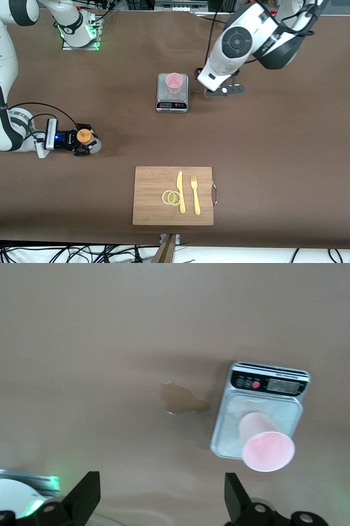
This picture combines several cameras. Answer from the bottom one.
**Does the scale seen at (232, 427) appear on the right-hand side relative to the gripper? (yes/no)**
yes

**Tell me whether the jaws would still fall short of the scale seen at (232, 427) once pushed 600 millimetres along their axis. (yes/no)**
no

